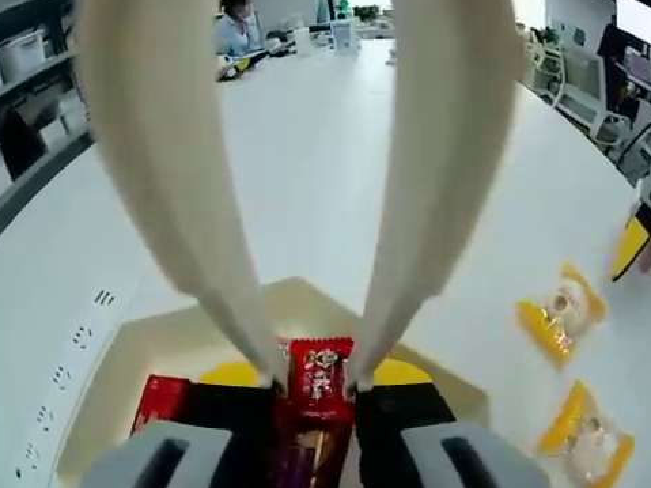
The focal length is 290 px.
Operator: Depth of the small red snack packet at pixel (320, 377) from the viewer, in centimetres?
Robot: About 10.3cm from the camera.
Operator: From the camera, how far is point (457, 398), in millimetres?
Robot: That's 100mm.
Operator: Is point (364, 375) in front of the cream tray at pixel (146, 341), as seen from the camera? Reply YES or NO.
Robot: YES
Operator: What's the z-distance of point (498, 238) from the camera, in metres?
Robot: Its depth is about 0.196m.
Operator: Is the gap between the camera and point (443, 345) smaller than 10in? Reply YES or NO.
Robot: YES
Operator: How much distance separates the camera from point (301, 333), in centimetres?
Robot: It's roughly 14.7cm from the lens.
